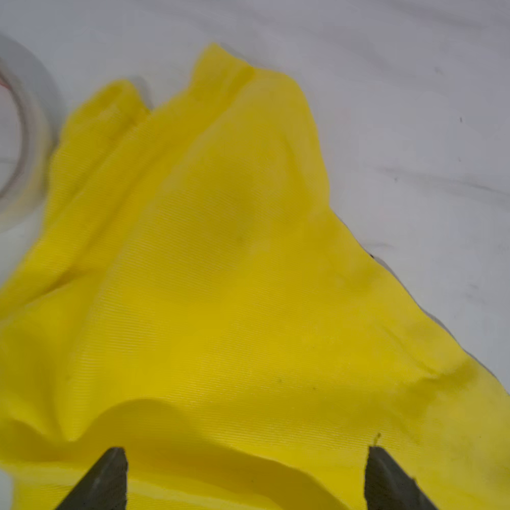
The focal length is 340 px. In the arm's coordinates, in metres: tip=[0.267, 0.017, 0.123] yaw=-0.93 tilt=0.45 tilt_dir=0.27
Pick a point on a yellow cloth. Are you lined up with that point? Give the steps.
Yellow cloth: at (198, 329)
Spot straight below the gripper: (192, 350)
Offset right in the picture ≈ 0.003 m
Offset up in the picture ≈ 0.011 m
Picture right, in the arm's axes = (cos(yaw), sin(yaw)) = (cos(-0.93), sin(-0.93)) = (0.598, -0.802)
Picture up, in the arm's axes = (-sin(yaw), cos(yaw)) = (0.802, 0.598)
Move = offset right × picture right + offset up × picture up = 0.003 × (0.598, -0.802) + 0.011 × (0.802, 0.598) = (0.011, 0.004) m
Target = tip + move = (0.267, 0.017) + (0.011, 0.004) = (0.278, 0.021) m
Length of the move = √(0.011² + 0.004²) = 0.012 m
Lined up (within 0.02 m)? 0.012 < 0.02, so yes
